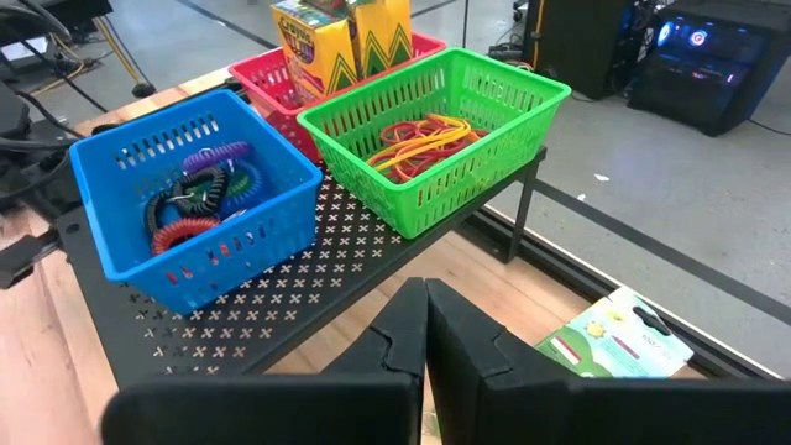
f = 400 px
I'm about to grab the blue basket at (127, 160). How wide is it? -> 4.4 in.
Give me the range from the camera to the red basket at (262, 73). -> 13.8 in.
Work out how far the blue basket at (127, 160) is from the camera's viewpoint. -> 11.2 in.
